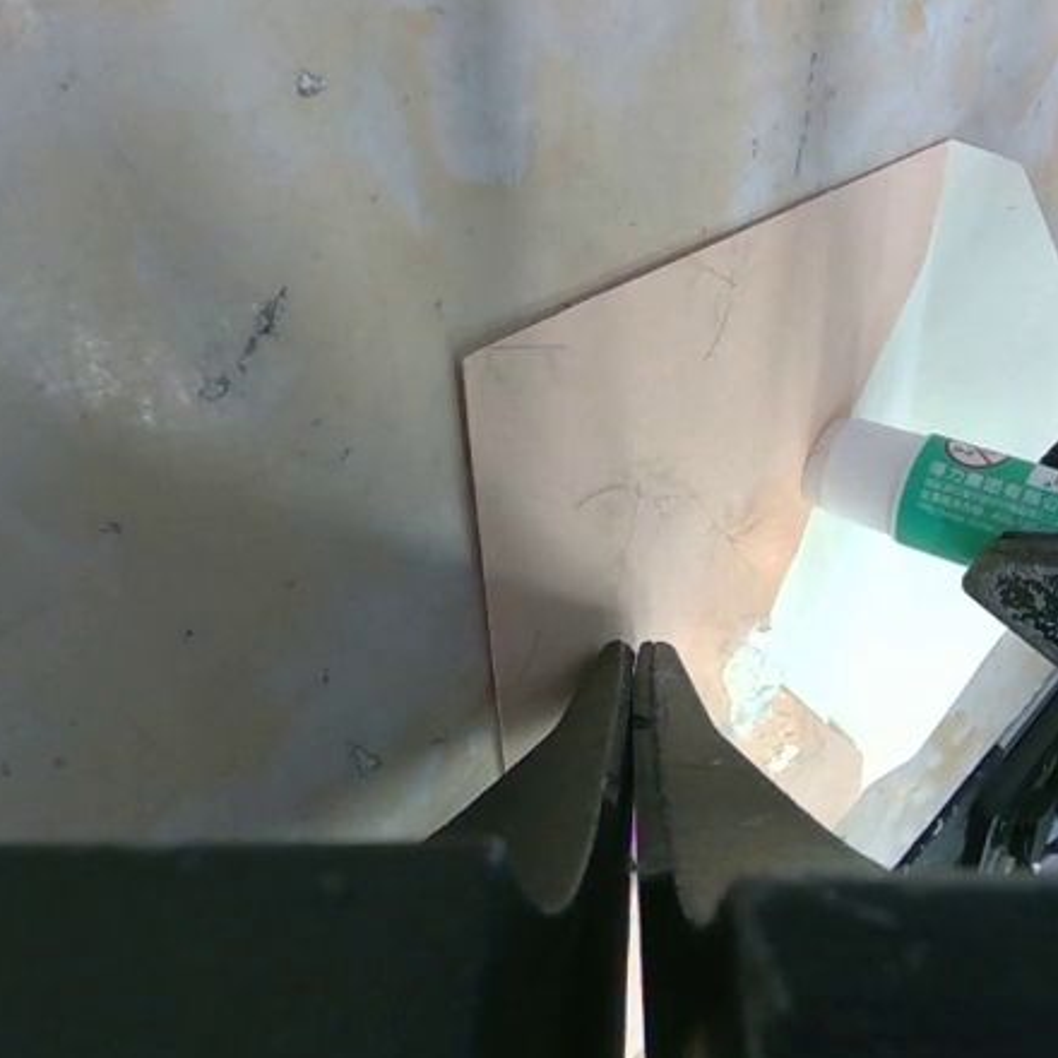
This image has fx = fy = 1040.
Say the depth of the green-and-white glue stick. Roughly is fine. about 16cm
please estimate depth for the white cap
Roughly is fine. about 17cm
